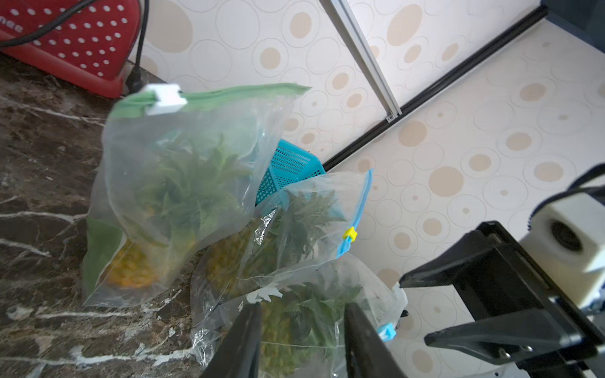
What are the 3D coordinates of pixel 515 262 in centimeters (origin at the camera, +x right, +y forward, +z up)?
(17.5, 18.4, -5.6)

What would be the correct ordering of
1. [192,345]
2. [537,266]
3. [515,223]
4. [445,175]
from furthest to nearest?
[445,175] > [515,223] > [192,345] > [537,266]

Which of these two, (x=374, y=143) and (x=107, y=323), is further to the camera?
(x=374, y=143)

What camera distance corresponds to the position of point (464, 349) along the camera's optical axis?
17.9 cm

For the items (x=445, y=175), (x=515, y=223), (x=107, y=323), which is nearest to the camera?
(x=107, y=323)

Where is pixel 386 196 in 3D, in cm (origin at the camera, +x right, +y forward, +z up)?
(34.0, 90.7, -2.8)

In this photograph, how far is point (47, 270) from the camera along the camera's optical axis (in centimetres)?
24.5

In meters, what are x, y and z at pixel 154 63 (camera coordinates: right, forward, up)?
(-0.366, 0.544, 0.291)

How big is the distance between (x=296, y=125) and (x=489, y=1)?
68.4 cm

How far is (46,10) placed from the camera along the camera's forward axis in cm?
28.9

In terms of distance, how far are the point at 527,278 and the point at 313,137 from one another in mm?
816

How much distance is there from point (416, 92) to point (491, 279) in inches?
33.77

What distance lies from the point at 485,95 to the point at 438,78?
16.5 centimetres

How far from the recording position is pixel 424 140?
0.87 m

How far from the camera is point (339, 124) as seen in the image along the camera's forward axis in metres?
0.92

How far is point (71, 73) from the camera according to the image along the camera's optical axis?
0.34m

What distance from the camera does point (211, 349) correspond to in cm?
33.7

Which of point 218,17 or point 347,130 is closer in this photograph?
point 218,17

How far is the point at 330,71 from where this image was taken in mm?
709

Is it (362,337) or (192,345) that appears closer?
(362,337)

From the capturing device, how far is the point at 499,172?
2.328 feet

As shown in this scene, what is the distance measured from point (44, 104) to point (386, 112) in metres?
0.97

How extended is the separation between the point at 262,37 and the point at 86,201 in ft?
1.67
